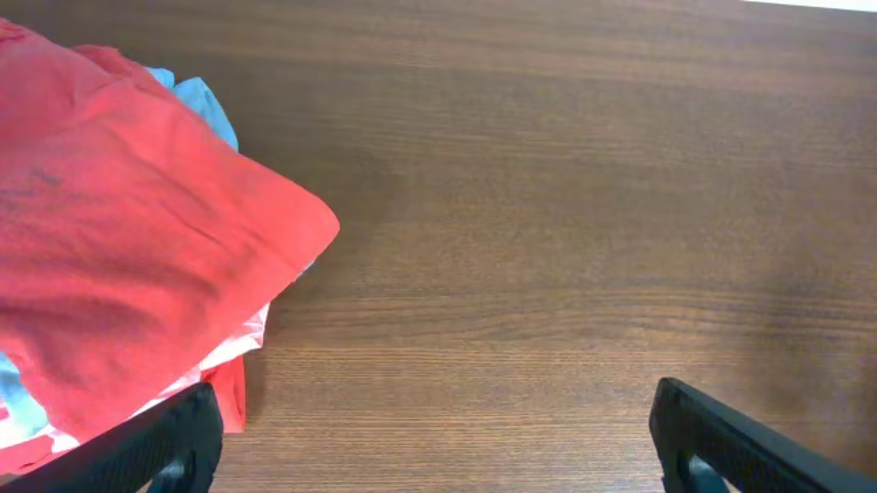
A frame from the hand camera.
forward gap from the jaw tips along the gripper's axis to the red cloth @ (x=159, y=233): 14.0 cm.
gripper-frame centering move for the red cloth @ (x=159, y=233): Left by 14.6 cm and down by 2.3 cm.
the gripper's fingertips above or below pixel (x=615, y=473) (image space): Above.
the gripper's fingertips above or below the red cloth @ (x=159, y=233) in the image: Below.
